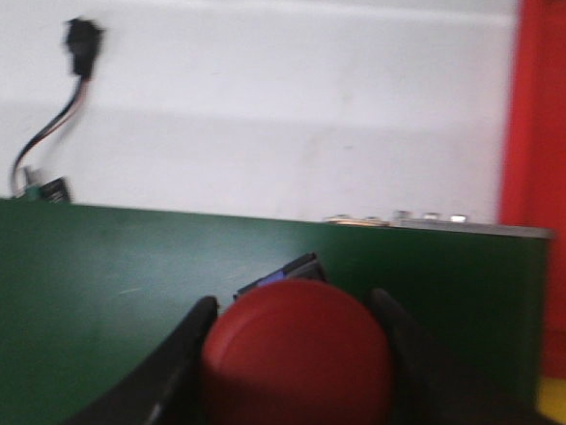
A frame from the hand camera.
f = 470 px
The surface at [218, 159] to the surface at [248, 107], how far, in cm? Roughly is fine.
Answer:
4 cm
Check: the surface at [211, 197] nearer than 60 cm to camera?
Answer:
yes
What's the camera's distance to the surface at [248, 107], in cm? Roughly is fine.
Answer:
32 cm
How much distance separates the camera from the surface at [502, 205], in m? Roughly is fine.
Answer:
0.27 m
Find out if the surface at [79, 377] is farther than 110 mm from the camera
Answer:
yes
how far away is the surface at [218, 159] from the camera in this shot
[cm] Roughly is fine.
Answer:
32 cm
